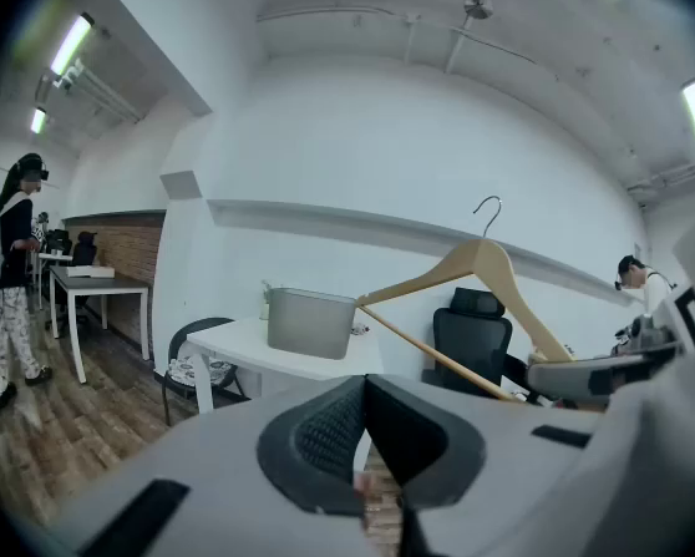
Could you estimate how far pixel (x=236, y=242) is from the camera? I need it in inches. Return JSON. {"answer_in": 49.3}
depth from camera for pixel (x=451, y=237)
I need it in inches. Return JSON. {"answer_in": 45.1}
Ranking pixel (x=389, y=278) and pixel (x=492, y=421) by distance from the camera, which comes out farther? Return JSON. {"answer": "pixel (x=389, y=278)"}
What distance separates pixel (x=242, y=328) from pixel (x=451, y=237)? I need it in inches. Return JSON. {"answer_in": 53.9}
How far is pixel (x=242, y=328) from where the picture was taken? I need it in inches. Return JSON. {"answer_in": 34.4}
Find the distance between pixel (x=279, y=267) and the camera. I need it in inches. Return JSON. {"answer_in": 48.0}
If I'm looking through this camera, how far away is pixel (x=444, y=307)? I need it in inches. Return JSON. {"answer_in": 44.7}
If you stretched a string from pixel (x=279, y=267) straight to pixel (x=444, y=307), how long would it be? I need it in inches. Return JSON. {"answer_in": 44.1}
